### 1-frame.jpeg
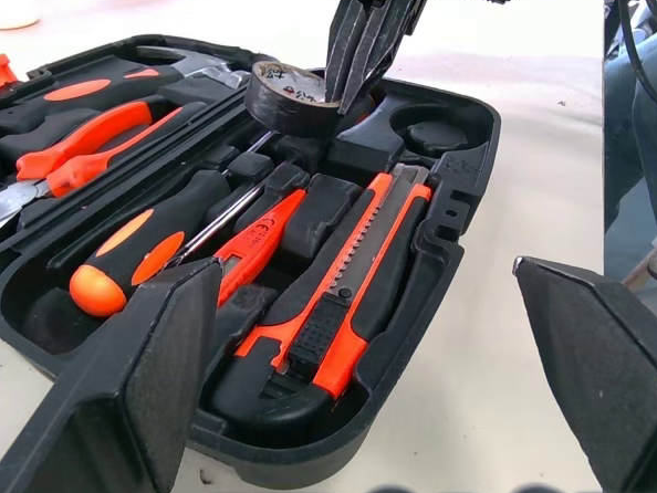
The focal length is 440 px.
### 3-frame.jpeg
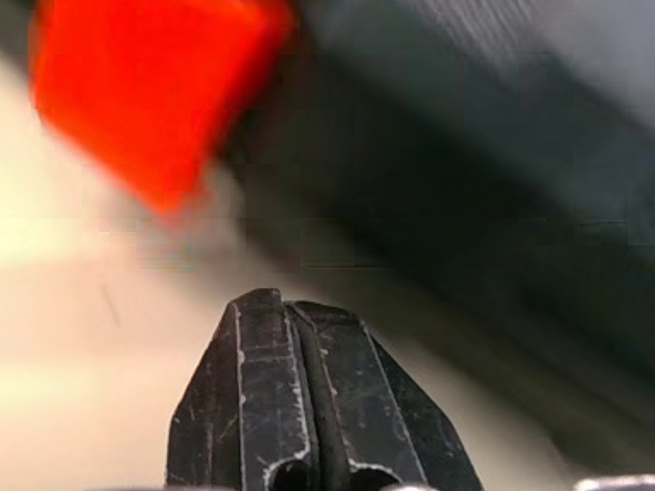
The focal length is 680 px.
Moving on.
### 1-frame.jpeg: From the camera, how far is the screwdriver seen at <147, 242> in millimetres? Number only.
175

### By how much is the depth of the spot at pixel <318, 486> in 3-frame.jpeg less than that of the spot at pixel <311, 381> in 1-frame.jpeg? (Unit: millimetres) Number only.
72

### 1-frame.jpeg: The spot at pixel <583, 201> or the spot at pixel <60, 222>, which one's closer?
spot at pixel <60, 222>

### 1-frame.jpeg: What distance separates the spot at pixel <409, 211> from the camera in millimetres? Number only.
196

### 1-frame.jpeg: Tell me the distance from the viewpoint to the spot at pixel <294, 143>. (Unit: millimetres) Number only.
232

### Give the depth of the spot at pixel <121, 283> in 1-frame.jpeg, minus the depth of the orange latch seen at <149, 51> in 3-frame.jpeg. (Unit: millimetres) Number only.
71

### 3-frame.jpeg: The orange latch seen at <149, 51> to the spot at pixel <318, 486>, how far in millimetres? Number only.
62

